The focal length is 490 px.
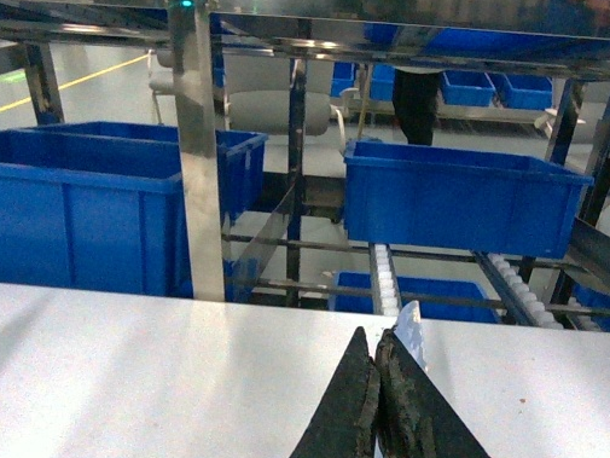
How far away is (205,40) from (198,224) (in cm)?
18.6

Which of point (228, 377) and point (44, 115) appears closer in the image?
point (228, 377)

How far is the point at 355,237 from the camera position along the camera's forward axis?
0.968 meters

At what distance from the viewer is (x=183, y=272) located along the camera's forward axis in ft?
2.188

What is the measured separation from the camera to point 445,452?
6.6cm

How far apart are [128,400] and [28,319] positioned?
0.588 feet

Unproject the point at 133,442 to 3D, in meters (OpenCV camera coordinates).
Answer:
(-0.141, 0.177, 0.406)

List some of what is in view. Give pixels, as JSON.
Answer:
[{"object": "thin pale pointed sheet", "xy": [411, 329]}]

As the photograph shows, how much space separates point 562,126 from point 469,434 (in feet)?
3.886

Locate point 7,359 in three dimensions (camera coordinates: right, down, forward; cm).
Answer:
(-29.1, 12.8, 48.9)

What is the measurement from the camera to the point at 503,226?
930 millimetres

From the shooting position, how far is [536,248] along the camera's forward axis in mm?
944

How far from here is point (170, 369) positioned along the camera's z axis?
0.480 meters

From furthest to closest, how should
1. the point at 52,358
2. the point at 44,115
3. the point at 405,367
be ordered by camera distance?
the point at 44,115
the point at 52,358
the point at 405,367

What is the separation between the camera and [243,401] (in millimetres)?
446

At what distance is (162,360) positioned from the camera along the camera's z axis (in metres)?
0.491

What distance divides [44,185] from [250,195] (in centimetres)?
54.3

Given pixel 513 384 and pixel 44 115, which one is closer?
pixel 513 384
